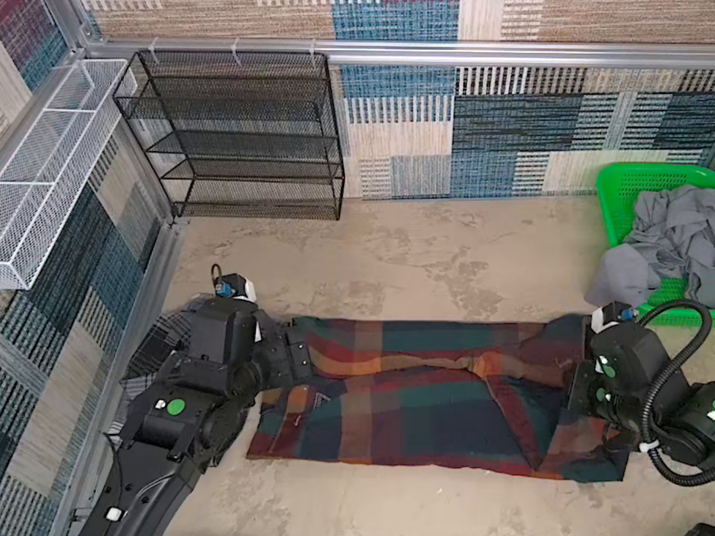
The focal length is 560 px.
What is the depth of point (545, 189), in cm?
127.3
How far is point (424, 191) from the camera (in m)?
1.25
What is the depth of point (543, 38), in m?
0.99
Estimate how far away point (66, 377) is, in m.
0.91
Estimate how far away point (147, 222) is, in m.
1.20
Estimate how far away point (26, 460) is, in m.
0.81
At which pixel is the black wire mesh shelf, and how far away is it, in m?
(230, 134), 1.130 m
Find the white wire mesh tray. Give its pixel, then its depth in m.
(8, 240), 0.717 m
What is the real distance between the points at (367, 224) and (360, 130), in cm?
19.9
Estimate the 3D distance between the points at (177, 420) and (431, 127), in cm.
79.3
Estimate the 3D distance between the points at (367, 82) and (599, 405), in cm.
70.5
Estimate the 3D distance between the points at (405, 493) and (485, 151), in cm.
69.1
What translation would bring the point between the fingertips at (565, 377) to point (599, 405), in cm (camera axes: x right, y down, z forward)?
0.7, 0.7, -12.6
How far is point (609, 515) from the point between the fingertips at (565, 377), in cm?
22.9
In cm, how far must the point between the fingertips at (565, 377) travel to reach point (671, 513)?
27.4
